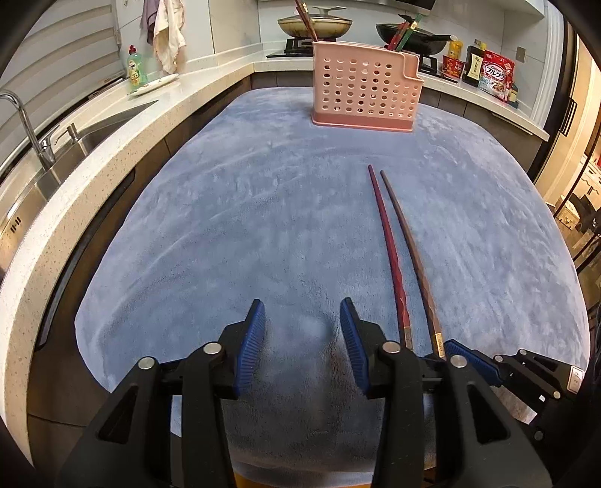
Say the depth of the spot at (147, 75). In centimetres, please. 60.9
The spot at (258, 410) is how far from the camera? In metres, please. 0.121
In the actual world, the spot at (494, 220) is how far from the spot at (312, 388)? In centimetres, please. 29.5
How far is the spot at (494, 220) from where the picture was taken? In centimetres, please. 22.5
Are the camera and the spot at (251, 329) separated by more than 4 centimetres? yes
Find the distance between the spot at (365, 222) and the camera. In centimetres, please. 21.8
